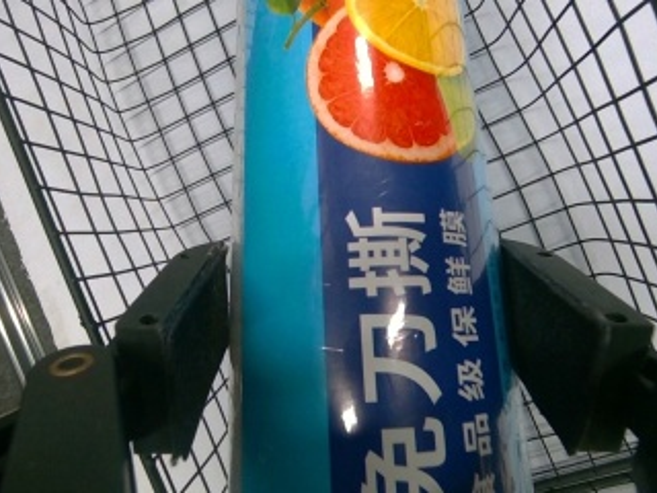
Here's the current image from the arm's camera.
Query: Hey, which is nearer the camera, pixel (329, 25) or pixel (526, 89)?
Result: pixel (329, 25)
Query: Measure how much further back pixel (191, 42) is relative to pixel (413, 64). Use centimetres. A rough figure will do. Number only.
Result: 11
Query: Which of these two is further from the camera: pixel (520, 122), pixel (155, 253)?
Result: pixel (155, 253)
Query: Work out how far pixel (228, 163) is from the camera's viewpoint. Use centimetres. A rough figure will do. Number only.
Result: 18
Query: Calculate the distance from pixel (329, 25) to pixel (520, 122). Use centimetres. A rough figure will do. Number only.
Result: 12
